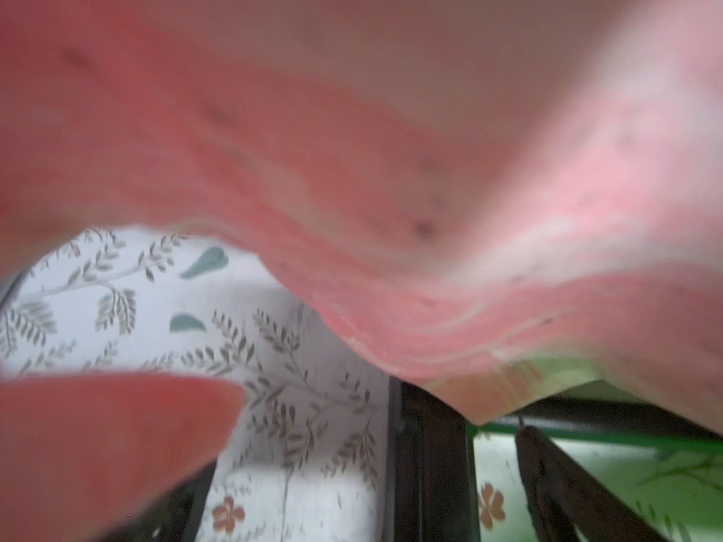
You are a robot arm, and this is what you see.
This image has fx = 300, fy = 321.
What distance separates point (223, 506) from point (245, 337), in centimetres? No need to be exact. About 8 centimetres
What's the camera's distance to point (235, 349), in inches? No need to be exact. About 7 inches
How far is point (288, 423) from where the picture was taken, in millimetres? About 161 millimetres
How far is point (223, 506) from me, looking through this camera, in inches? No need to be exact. About 6 inches
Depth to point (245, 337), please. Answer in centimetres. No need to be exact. About 18 centimetres
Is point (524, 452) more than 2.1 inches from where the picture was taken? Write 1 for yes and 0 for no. 1
